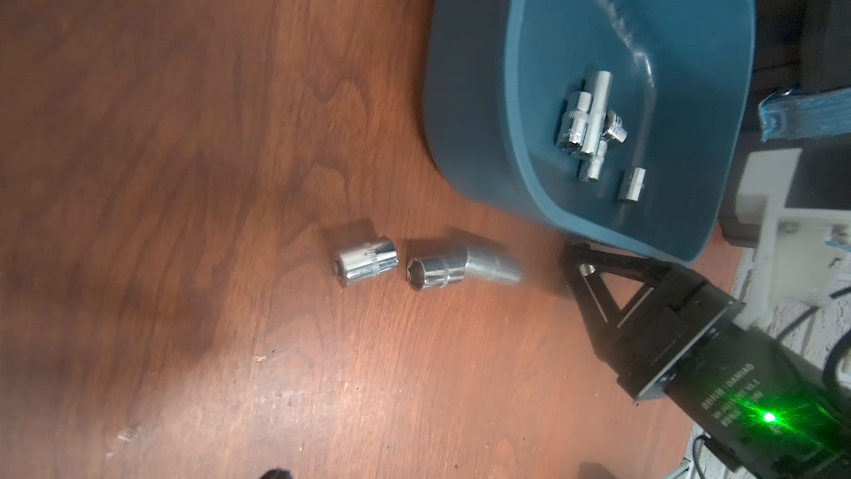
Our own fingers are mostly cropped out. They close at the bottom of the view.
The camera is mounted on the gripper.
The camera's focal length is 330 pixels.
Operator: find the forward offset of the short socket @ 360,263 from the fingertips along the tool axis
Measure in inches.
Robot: 2.6 in.
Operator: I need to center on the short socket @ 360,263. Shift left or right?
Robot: Left.
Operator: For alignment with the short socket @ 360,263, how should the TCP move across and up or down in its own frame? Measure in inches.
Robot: Left: 1.3 in, up: 1.3 in.
